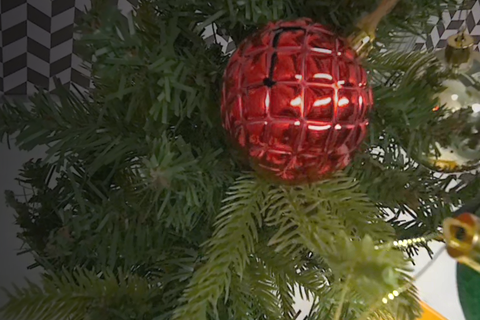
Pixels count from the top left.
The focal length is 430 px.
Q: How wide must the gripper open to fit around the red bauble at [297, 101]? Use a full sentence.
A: To fit around the red bauble at [297, 101], the fingers should spread 2.1 in.
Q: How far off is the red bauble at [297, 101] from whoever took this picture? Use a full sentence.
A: Seen from the camera, the red bauble at [297, 101] lies at a depth of 5.7 in.
